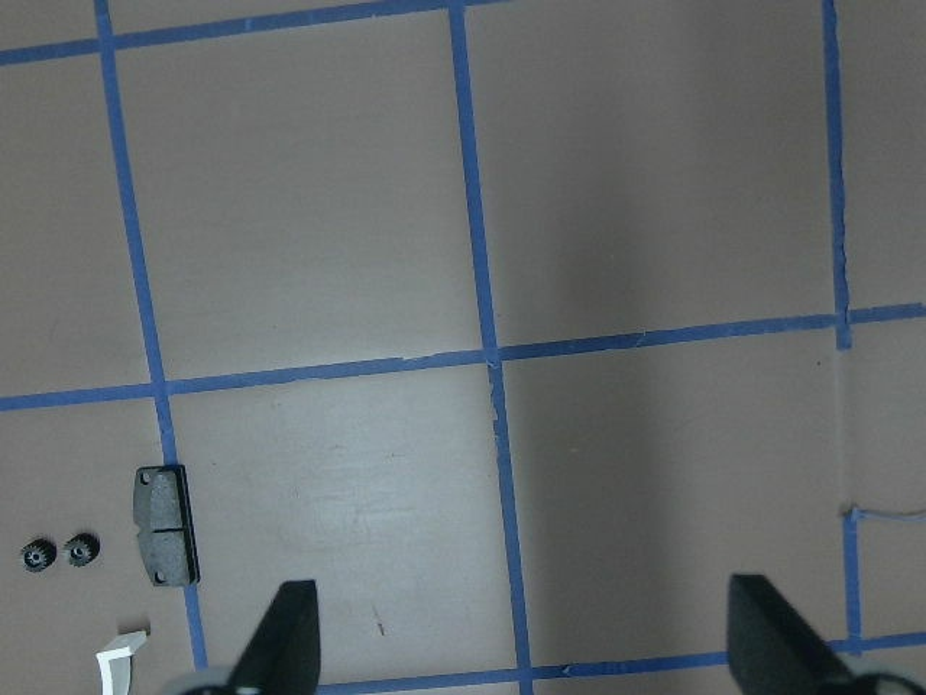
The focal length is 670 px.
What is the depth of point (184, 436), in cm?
48.4
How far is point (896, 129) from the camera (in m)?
0.446
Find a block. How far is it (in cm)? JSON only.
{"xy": [164, 524], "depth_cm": 48.1}
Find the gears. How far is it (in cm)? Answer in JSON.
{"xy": [86, 548], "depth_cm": 48.7}
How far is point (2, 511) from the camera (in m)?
0.494
